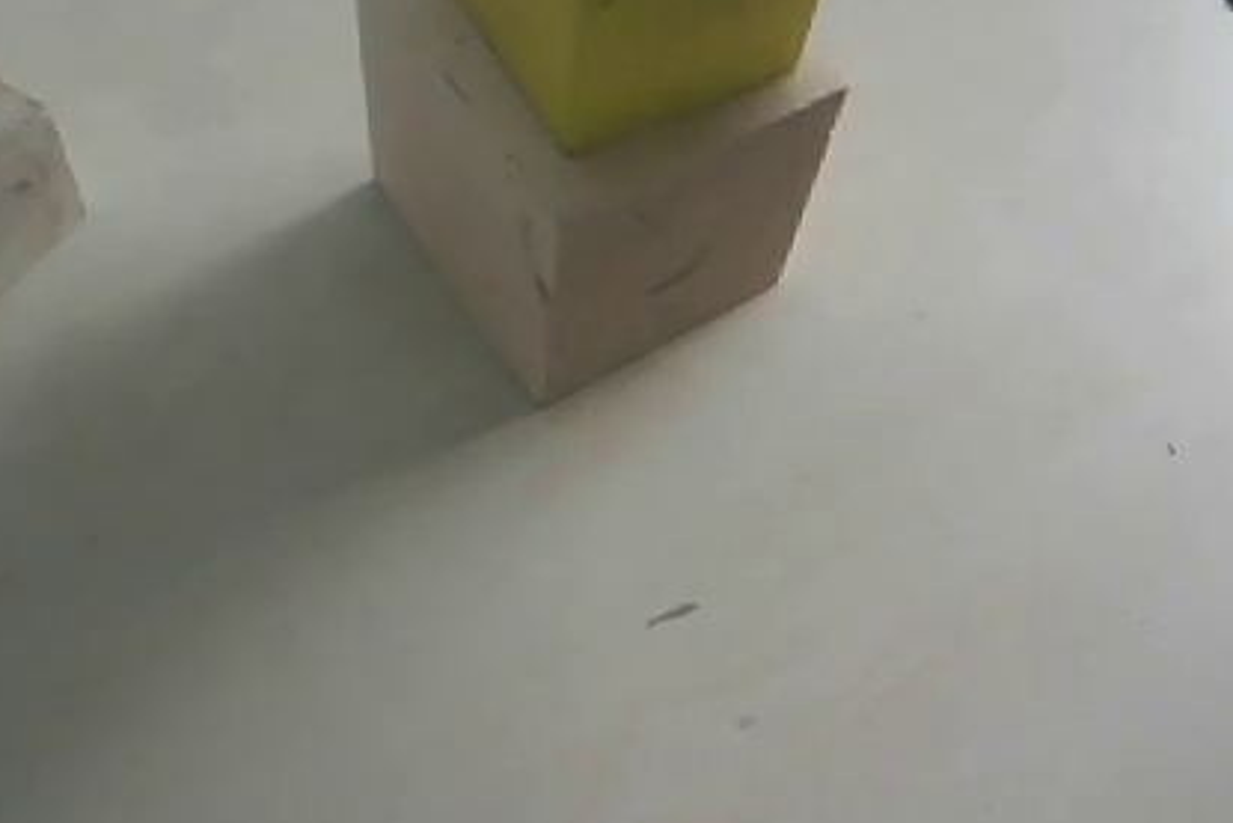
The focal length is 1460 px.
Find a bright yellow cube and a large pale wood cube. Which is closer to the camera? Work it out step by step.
Bright yellow cube: pixel (619, 37), depth ≈ 28.3 cm
Large pale wood cube: pixel (586, 259), depth ≈ 32.2 cm
Comparison: 28.3 < 32.2
Closer: bright yellow cube
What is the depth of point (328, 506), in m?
0.353
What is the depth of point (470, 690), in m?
0.344
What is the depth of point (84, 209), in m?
0.369
